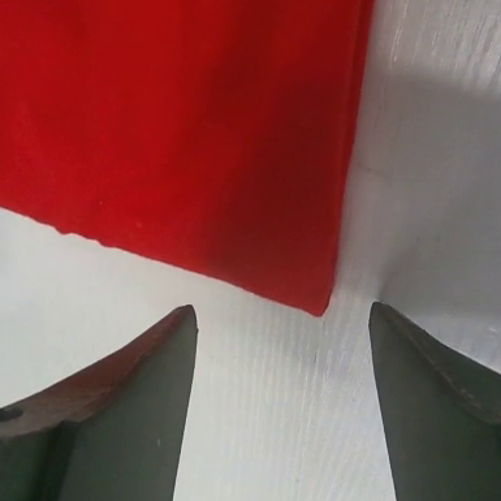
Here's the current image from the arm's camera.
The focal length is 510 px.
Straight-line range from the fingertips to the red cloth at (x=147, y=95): 7.0 centimeters.
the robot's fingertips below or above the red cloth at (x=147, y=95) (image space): Below.
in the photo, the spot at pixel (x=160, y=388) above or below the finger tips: Below.
